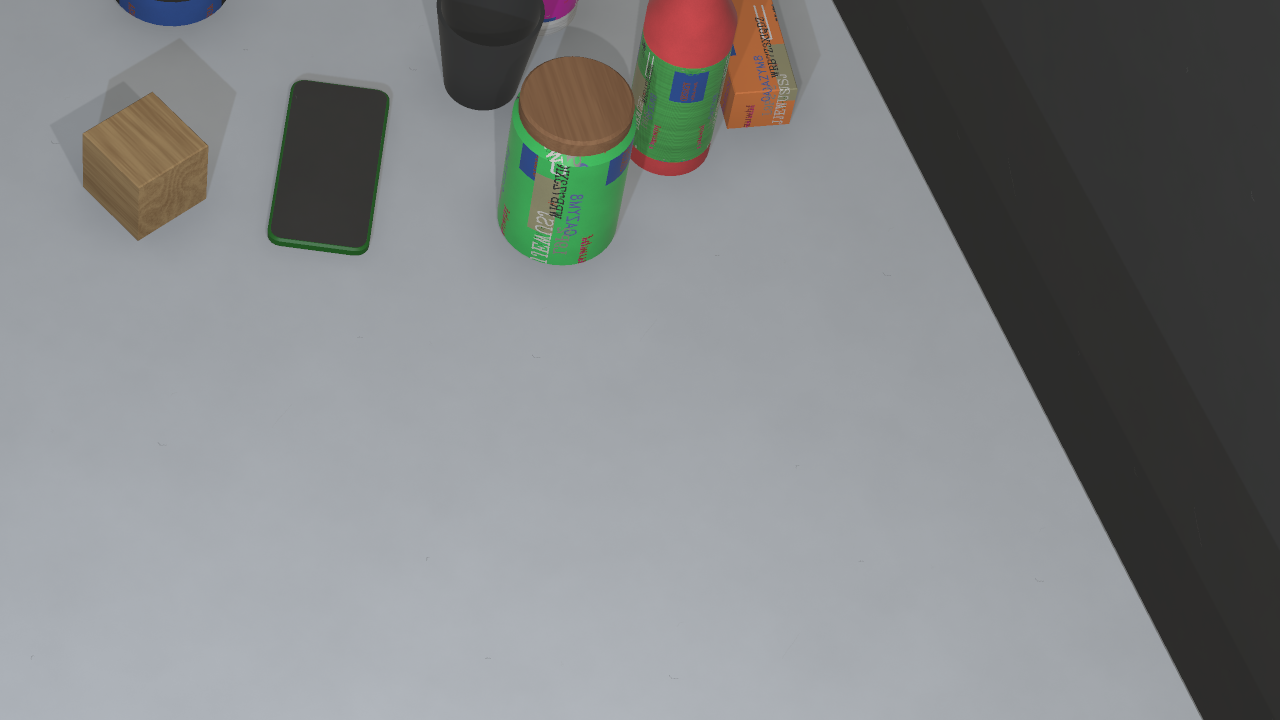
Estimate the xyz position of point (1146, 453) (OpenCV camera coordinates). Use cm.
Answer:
(38.3, 7.1, 272.3)

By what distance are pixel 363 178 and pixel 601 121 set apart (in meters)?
0.196

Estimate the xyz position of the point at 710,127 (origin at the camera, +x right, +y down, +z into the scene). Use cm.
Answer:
(4.8, -15.8, 245.5)

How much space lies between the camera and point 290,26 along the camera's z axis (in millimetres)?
2512

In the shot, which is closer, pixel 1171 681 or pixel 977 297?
pixel 1171 681

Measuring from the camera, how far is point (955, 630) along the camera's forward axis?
90.14 inches

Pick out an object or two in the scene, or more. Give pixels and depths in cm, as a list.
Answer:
- cup (486, 48): 242.0 cm
- jar (566, 160): 232.6 cm

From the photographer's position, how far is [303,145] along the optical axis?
2441mm

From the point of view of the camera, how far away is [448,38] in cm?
243.1

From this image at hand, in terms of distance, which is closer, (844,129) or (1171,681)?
(1171,681)

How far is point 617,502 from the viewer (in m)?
2.314

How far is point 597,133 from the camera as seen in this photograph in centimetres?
231.9

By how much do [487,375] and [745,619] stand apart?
0.242m

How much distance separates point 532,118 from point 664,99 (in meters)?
0.128

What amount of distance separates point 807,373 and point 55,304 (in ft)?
1.629

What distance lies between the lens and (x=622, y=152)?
92.07 inches

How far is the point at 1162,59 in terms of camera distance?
100.55 inches
